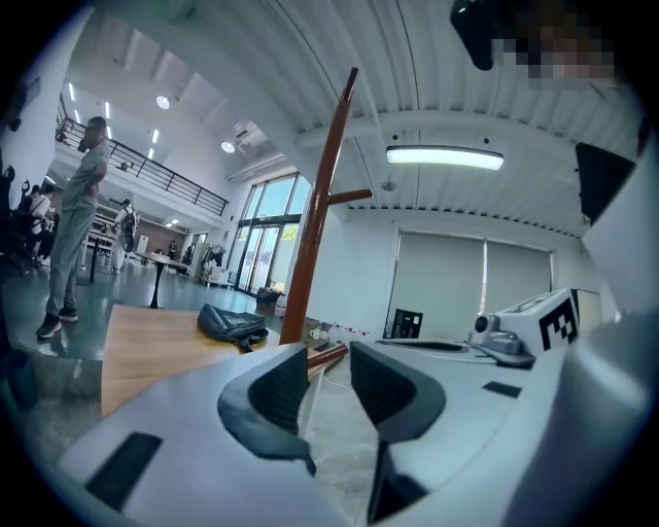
### Judging from the image, how far is the black bag at column 232, row 324 from the spot at pixel column 307, row 271?
a) 0.4 m b) 0.9 m
b)

### how far apart the spot at pixel column 378, row 160 and the spot at pixel column 461, row 181
a) 6.2 m b) 2.2 m c) 3.7 m d) 1.3 m
d)

### Can you tell how far the spot at pixel column 461, row 181 is from the camera?
a) 1.7 m b) 2.9 m c) 5.0 m
a)

### In this picture, how far from the camera is the black bag at column 232, row 324?
a) 0.9 m b) 2.2 m c) 1.4 m d) 3.6 m
a)

### Need depth of the spot at pixel column 405, row 329 from the camera.
a) 0.9 m b) 2.0 m c) 0.4 m d) 0.2 m
b)

### distance from the spot at pixel column 275, row 317 to the spot at pixel column 405, row 329?
a) 1.0 m b) 1.6 m c) 0.6 m d) 2.6 m
d)

### Camera-to-spot at pixel column 378, row 160 range?
a) 1.8 m b) 6.9 m c) 3.5 m d) 13.5 m
a)

### Give me the depth of the spot at pixel column 275, row 317.
a) 2.2 m b) 4.8 m c) 3.3 m
c)

